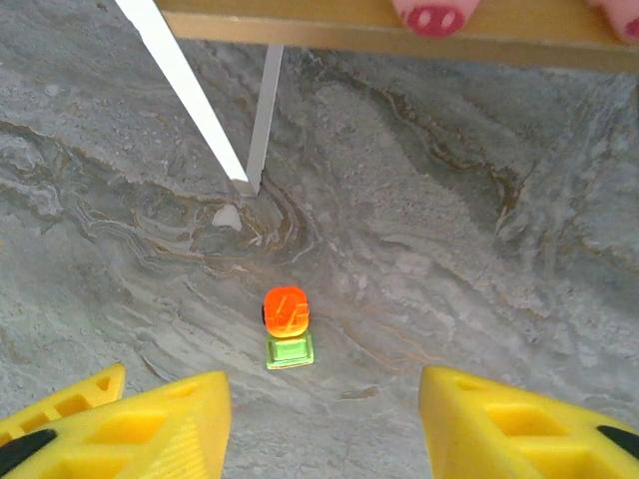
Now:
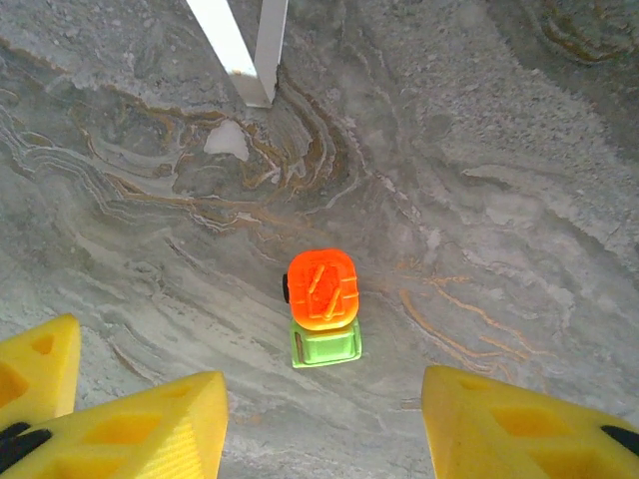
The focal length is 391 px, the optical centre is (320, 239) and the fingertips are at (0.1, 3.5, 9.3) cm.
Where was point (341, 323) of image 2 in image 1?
[297, 333]
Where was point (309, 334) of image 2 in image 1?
[276, 340]
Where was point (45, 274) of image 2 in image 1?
[98, 307]
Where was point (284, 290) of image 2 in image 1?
[262, 316]
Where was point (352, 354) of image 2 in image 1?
[306, 356]
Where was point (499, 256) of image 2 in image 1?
[405, 294]
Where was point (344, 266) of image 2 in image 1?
[299, 296]
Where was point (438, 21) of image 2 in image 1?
[365, 143]
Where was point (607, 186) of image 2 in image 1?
[473, 247]
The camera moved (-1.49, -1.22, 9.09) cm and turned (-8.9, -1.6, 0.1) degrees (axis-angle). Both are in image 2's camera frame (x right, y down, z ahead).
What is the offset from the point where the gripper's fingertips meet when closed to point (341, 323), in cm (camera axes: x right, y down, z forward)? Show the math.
Same point in image 1: (297, 333)
Lens distortion: small
With the camera's turn undone = (297, 333) rotated by (8.9, 1.6, -0.1) degrees = (309, 271)
Disparity in y = 271 − 323 = -52 px
Pixels from centre = 271 − 239 = 32 px
Depth = (focal length × move down − pixels from centre × move ahead) / disparity = (391 × (-1.22) − 32 × 9.09) / (-52) = (-477.02 − 290.88) / (-52) = -767.9 / (-52) = 14.8 cm
Right of the camera = (x − centre x) × depth / focal length = (341 − 320) × 14.8 / 391 = 0.8 cm
Down from the camera = (y − centre y) × depth / focal length = (323 − 239) × 14.8 / 391 = 3.2 cm
Offset = (right, down, depth) − fingertips = (0.8, 3.2, 14.8) − (0.1, 3.5, 9.3) = (0.7, -0.3, 5.5) cm
Between the fingers? no
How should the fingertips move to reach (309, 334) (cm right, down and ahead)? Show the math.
Same point in image 1: (276, 340)
Lens distortion: small
With the camera's turn undone = (276, 340) rotated by (8.9, 1.6, -0.1) degrees = (288, 277)
Disparity in y = 277 − 334 = -57 px
Pixels from centre = 277 − 239 = 38 px
Depth = (focal length × move down − pixels from centre × move ahead) / disparity = (391 × (-1.22) − 38 × 9.09) / (-57) = (-477.02 − 345.42) / (-57) = -822.44 / (-57) = 14.4 cm
Right of the camera = (x − centre x) × depth / focal length = (309 − 320) × 14.4 / 391 = -0.4 cm
Down from the camera = (y − centre y) × depth / focal length = (334 − 239) × 14.4 / 391 = 3.5 cm
Offset = (right, down, depth) − fingertips = (-0.4, 3.5, 14.4) − (0.1, 3.5, 9.3) = (-0.5, 0.0, 5.1) cm
Between the fingers? no
